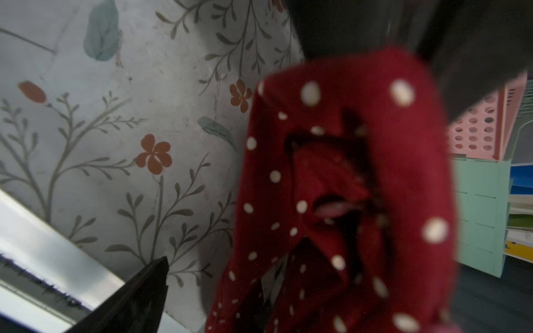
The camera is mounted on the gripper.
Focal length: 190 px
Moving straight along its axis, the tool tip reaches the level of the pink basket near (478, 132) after 0.226m.
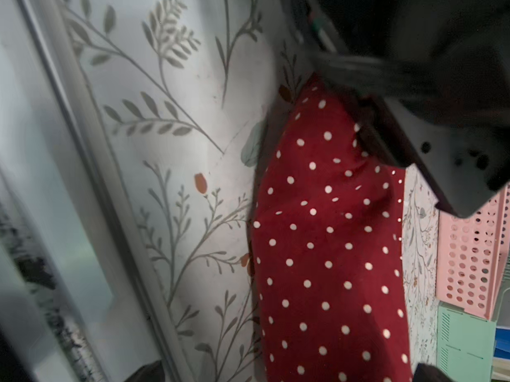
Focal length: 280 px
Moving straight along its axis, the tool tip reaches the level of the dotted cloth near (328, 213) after 0.056m.
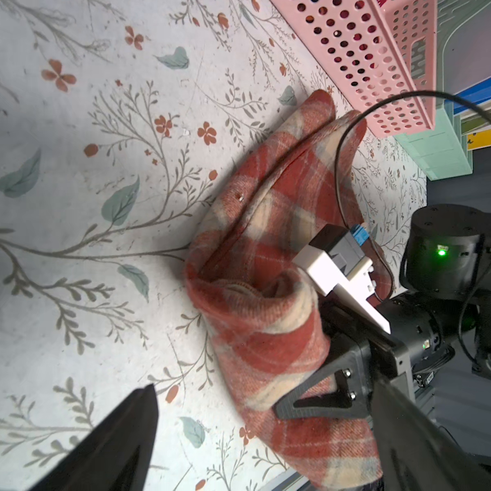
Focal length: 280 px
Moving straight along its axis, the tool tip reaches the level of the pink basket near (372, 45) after 0.291m.
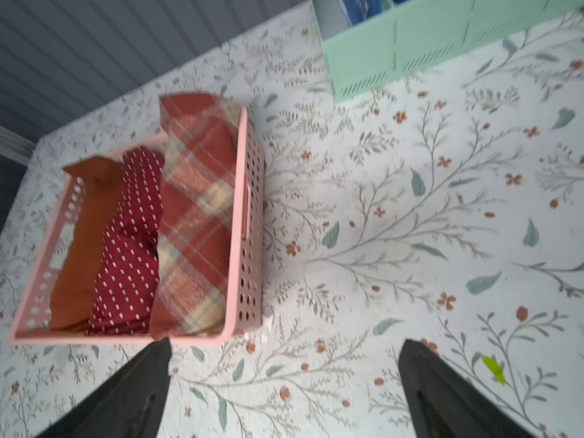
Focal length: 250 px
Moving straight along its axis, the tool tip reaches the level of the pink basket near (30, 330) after 0.172m.
